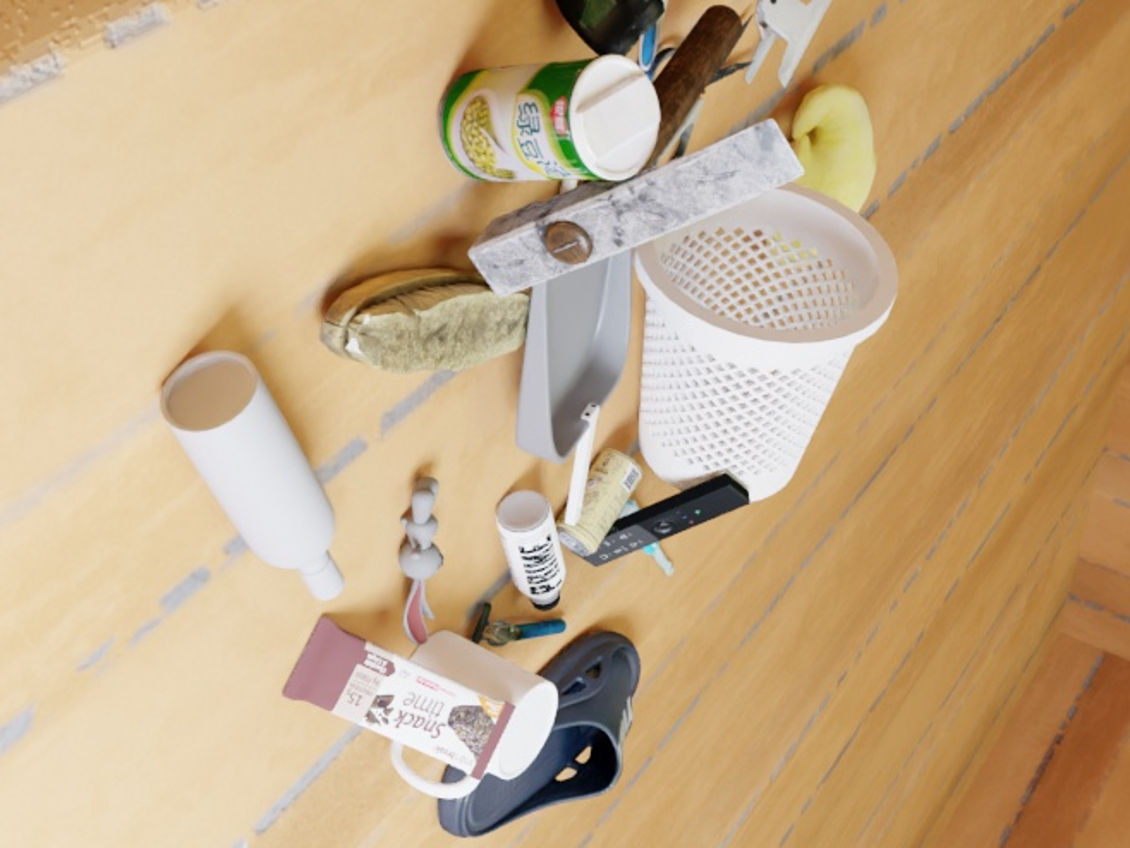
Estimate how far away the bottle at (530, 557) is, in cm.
117.7
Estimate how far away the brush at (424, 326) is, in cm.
95.3
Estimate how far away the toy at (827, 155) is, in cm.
138.0
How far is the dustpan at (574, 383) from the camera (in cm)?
111.1
